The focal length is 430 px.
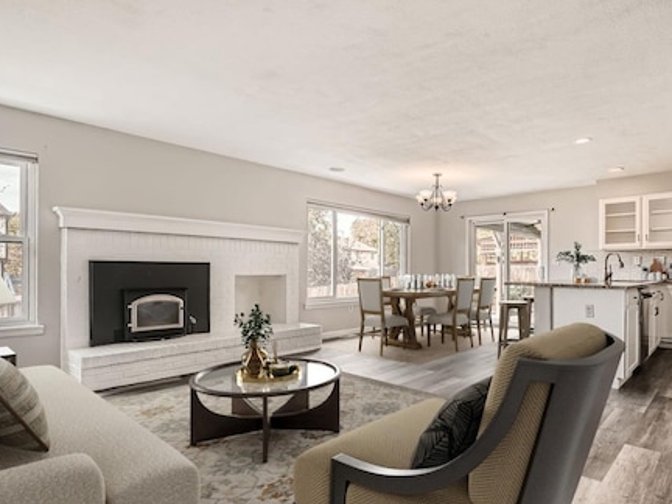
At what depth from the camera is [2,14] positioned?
2748 mm

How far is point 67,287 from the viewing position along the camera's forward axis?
4283mm

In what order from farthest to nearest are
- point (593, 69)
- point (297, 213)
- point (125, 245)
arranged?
1. point (297, 213)
2. point (125, 245)
3. point (593, 69)

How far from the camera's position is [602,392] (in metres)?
1.17

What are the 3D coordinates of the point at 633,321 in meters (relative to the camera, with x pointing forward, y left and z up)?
(3.74, -2.86, -0.66)

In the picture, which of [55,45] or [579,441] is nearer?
[579,441]

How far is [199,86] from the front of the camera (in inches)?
140

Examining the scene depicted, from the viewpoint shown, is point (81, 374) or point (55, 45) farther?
point (81, 374)

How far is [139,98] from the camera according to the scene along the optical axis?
387 centimetres

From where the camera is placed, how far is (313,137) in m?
4.66

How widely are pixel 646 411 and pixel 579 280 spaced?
209 centimetres

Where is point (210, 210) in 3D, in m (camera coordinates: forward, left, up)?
(5.39, 1.42, 0.47)

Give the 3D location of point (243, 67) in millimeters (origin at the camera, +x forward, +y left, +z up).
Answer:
(3166, 606, 1265)

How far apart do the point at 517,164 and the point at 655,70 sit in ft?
8.45

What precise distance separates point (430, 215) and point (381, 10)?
20.8ft

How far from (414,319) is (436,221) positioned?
3368 millimetres

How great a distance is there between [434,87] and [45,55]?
2626mm

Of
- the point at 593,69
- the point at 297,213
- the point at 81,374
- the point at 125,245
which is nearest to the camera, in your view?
the point at 593,69

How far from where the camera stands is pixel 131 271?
460 cm

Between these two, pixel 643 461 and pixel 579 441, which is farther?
pixel 643 461

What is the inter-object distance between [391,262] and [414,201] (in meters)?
1.27

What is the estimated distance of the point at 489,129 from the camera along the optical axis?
4152 mm

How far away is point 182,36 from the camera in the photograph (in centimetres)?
281
